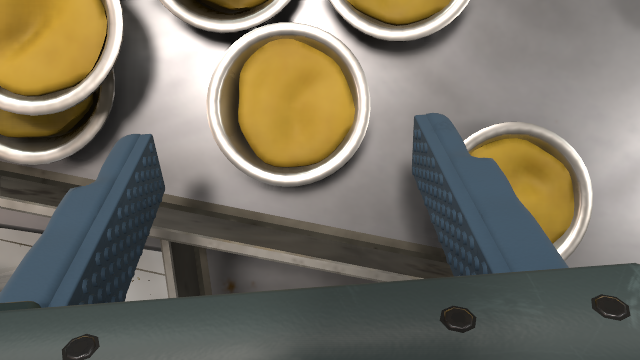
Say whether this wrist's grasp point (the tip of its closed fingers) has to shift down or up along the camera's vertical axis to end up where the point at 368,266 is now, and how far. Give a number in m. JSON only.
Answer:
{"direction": "down", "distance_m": 0.040}

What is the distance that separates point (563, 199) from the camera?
21.4 centimetres

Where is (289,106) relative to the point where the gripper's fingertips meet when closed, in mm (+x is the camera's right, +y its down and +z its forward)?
(-2, -21, 47)

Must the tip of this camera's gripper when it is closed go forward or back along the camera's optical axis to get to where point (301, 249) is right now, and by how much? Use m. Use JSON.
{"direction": "forward", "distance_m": 0.035}

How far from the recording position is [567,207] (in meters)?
0.214

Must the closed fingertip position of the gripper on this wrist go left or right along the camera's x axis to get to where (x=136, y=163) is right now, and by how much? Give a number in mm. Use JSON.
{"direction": "left", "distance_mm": 39}

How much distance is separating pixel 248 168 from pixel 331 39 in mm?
60

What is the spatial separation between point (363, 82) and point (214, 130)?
0.061 metres

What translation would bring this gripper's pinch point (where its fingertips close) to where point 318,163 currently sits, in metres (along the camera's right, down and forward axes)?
(0.010, 0.002, 0.048)

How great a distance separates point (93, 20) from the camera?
0.186 m

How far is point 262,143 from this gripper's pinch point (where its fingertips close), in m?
0.047

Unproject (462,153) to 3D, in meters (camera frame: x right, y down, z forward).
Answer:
(0.037, -0.007, 0.136)

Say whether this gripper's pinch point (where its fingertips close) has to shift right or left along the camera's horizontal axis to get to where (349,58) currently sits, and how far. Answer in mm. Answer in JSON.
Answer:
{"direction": "right", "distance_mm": 22}

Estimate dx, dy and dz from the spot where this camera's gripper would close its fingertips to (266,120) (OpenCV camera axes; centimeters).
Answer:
(-1.1, -1.5, 4.5)

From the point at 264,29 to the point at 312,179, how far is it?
61 millimetres

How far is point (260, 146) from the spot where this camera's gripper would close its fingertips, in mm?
48

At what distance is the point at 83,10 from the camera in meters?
0.185

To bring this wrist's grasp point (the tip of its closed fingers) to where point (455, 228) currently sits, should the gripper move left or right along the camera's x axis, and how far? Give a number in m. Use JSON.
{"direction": "right", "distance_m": 0.041}

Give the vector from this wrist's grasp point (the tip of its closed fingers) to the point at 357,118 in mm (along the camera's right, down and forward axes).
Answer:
(25, -16, 45)

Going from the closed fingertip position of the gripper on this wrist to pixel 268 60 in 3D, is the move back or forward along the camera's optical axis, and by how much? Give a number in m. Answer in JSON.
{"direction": "forward", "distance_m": 0.044}
